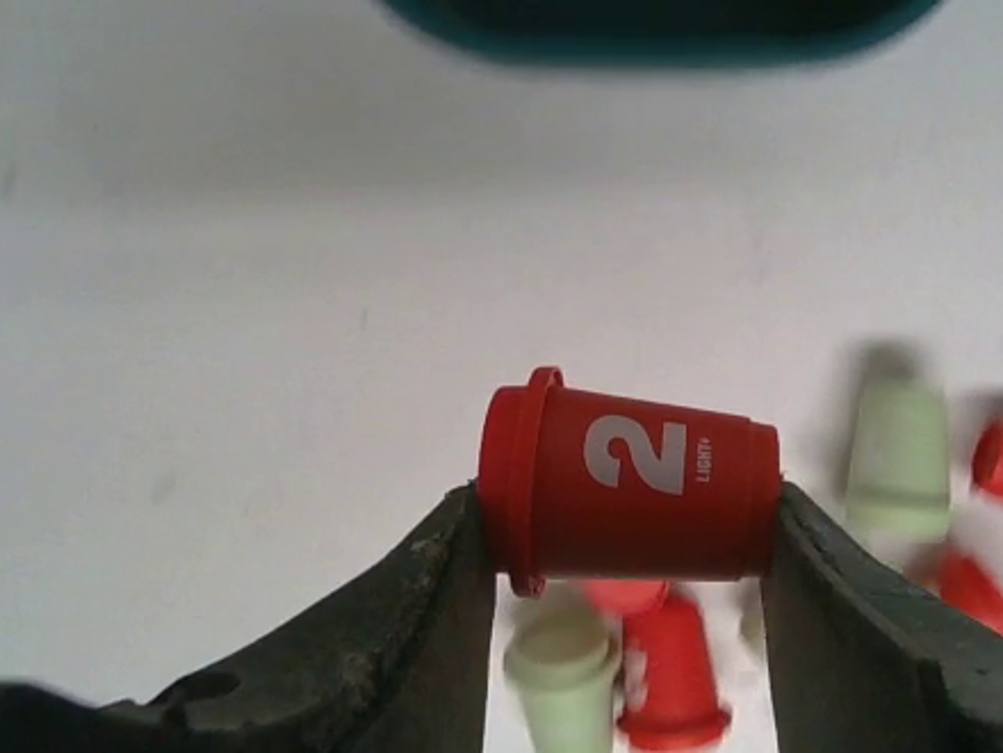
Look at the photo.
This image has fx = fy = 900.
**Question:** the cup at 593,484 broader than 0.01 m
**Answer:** yes

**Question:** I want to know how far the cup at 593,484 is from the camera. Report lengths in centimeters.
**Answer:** 12

